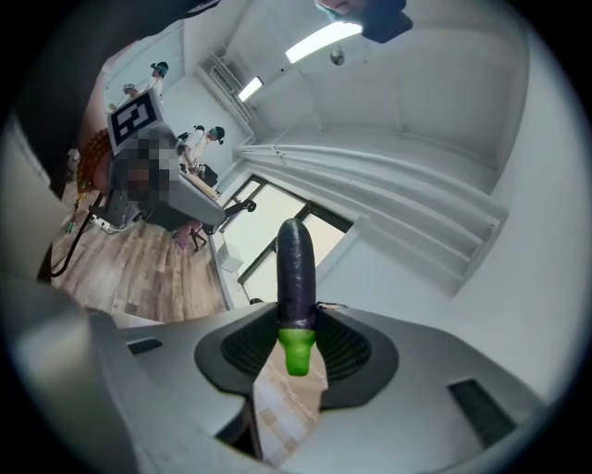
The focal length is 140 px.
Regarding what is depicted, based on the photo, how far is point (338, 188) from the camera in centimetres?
169.8

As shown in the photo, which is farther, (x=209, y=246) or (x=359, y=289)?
(x=209, y=246)

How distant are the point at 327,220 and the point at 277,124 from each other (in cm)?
340.3

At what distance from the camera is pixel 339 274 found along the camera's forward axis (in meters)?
1.202

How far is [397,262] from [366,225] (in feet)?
1.483

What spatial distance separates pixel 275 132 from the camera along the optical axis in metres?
3.817

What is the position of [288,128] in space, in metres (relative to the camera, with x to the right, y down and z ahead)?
(-0.223, -2.805, 3.243)

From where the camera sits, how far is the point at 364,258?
3.792 ft

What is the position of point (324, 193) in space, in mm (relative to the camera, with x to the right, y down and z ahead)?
(365, -520, 1778)

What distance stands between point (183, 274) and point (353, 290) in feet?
6.035

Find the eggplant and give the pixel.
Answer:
(297,264)

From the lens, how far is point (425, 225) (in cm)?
96.9

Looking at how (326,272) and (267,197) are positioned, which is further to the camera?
(267,197)

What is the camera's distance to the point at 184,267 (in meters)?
1.452

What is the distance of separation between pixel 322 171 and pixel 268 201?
60.50 inches

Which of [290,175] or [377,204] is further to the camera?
[290,175]

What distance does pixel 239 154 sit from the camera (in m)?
3.907

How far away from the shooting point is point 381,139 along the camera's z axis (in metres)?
1.585
